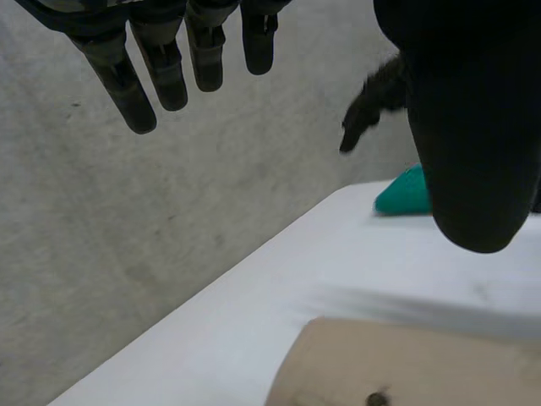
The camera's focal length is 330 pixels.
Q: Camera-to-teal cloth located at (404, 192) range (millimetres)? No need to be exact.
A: 625 mm
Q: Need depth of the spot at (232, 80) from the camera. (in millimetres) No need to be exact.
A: 782 mm
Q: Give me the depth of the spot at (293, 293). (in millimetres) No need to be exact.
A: 536 mm
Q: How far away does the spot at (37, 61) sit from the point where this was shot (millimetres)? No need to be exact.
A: 547 mm
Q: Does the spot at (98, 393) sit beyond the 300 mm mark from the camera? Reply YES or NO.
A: YES
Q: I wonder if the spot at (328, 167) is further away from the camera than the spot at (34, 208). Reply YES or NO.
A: YES
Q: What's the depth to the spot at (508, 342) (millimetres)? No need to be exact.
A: 307 mm
